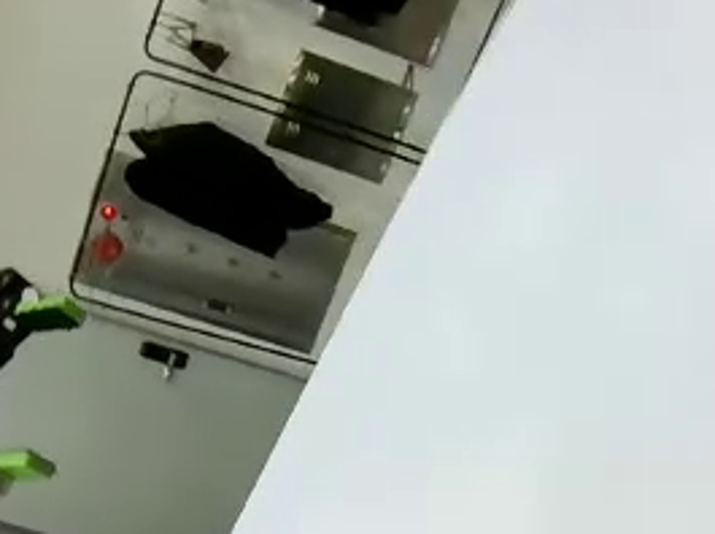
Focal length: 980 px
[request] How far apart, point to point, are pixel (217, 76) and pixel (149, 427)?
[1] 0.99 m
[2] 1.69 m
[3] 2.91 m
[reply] 2
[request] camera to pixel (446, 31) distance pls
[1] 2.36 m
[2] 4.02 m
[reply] 2
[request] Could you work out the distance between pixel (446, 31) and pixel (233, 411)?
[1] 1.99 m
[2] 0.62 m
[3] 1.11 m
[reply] 1
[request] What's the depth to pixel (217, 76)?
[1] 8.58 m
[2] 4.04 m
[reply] 2
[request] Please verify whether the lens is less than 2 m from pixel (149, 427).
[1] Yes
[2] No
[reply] 2
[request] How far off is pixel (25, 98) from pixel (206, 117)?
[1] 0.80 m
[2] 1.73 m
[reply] 1
